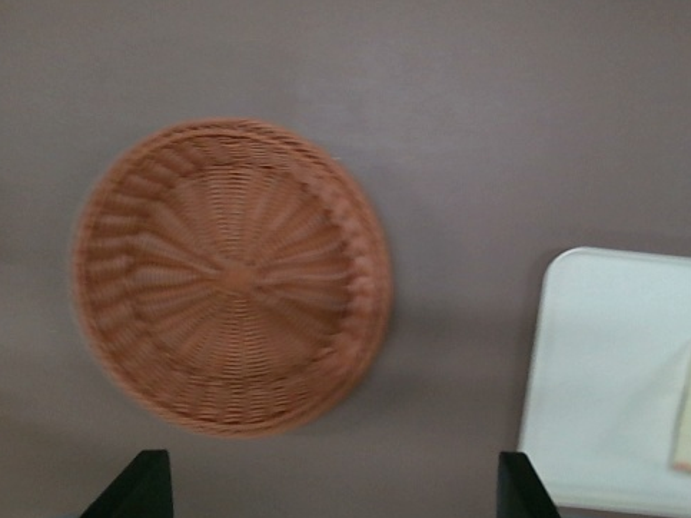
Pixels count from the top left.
Check whether the camera can see a cream tray. Yes or no? Answer: Yes.
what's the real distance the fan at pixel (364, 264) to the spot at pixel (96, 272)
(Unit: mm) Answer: Not found.
